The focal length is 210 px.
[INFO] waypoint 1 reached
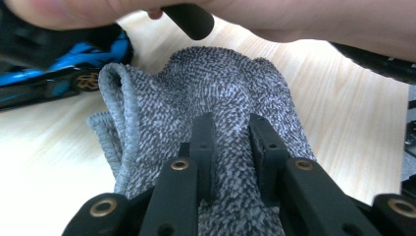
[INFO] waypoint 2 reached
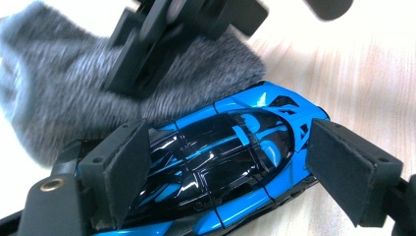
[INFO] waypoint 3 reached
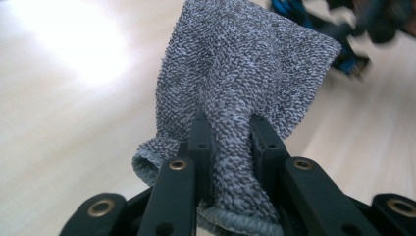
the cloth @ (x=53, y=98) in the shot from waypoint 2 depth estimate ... 102 millimeters
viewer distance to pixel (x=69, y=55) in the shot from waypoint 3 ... 247 millimeters
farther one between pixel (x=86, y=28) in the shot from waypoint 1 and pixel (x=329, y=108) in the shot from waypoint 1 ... Pixel (x=329, y=108) in the shot from waypoint 1
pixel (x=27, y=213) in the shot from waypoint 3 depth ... 150 millimeters
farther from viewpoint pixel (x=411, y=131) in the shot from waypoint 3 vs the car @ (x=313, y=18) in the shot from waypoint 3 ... Pixel (x=411, y=131) in the shot from waypoint 3
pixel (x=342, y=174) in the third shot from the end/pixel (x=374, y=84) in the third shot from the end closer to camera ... Pixel (x=342, y=174) in the third shot from the end
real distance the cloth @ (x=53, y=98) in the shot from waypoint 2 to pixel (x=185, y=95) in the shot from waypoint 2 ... 65 millimeters
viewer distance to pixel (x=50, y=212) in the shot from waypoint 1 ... 114 millimeters
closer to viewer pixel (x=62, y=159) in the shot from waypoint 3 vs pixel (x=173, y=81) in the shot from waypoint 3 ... Pixel (x=173, y=81) in the shot from waypoint 3
